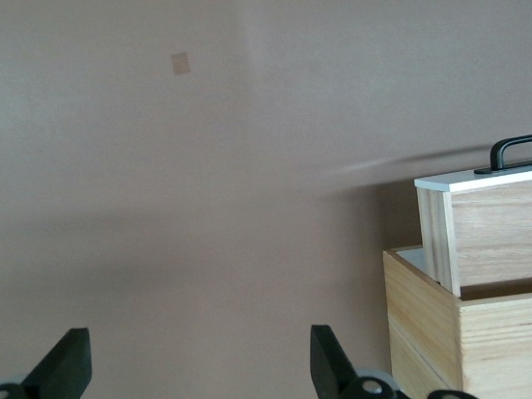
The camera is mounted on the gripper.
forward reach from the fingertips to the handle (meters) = 0.26
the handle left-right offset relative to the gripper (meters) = right by 0.31
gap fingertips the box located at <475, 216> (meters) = 0.43
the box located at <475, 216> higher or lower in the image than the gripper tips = higher
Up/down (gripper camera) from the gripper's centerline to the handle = up
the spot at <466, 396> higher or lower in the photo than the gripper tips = lower
